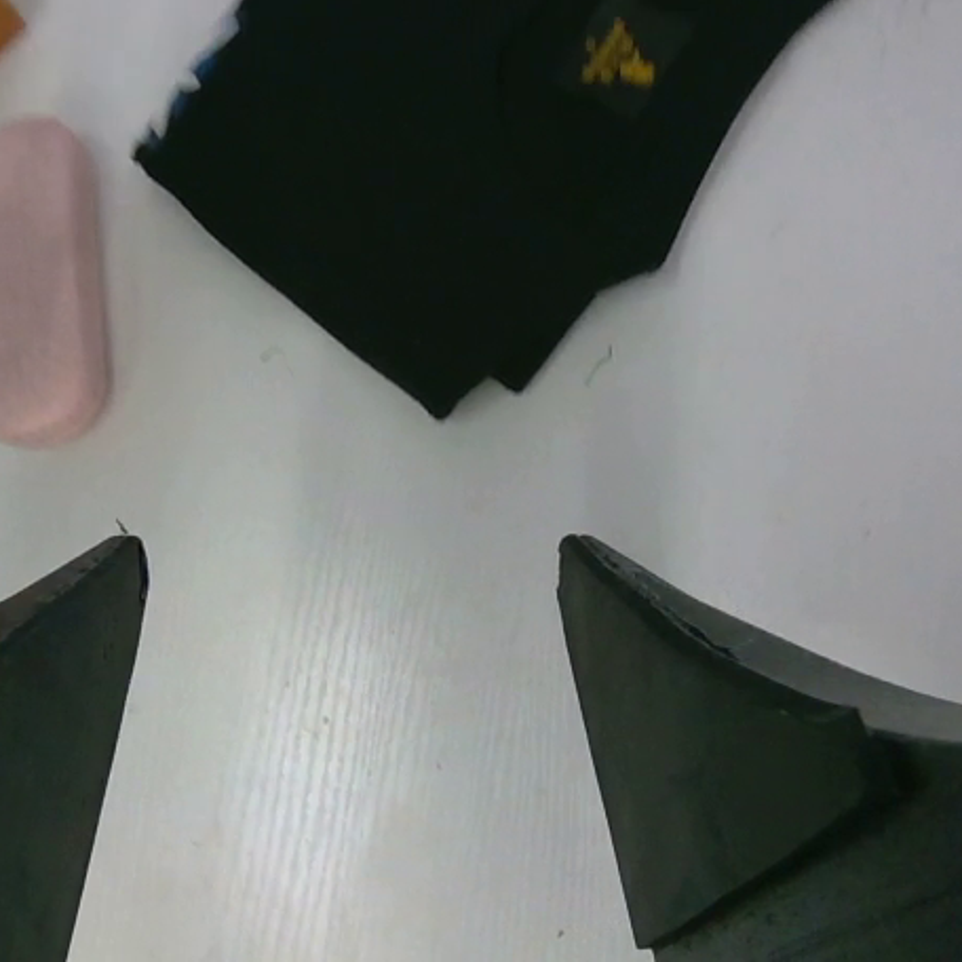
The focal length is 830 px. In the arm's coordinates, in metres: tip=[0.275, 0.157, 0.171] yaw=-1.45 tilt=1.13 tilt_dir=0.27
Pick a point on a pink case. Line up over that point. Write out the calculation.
Pink case: pixel (26, 235)
Spot straight below the gripper: (490, 597)
Error right in the image ≈ -0.192 m
Error up in the image ≈ 0.158 m
Image right, in the arm's axes = (cos(yaw), sin(yaw)) = (cos(-1.45), sin(-1.45)) = (0.121, -0.993)
Image up, in the arm's axes = (-sin(yaw), cos(yaw)) = (0.993, 0.121)
Move = error right × image right + error up × image up = -0.192 × (0.121, -0.993) + 0.158 × (0.993, 0.121) = (0.134, 0.210) m
New position = tip + move = (0.275, 0.157) + (0.134, 0.210) = (0.409, 0.367) m
Length of the move = √(0.134² + 0.210²) = 0.249 m
Lined up to begin with (within 0.02 m)? 0.249 ≥ 0.02, so no
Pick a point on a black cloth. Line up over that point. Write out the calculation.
Black cloth: pixel (441, 144)
Spot straight below the gripper: (490, 597)
Error right in the image ≈ -0.009 m
Error up in the image ≈ 0.176 m
Image right, in the arm's axes = (cos(yaw), sin(yaw)) = (cos(-1.45), sin(-1.45)) = (0.121, -0.993)
Image up, in the arm's axes = (-sin(yaw), cos(yaw)) = (0.993, 0.121)
Move = error right × image right + error up × image up = -0.009 × (0.121, -0.993) + 0.176 × (0.993, 0.121) = (0.174, 0.030) m
New position = tip + move = (0.275, 0.157) + (0.174, 0.030) = (0.449, 0.187) m
Length of the move = √(0.174² + 0.030²) = 0.177 m
Lined up to begin with (within 0.02 m)? 0.177 ≥ 0.02, so no
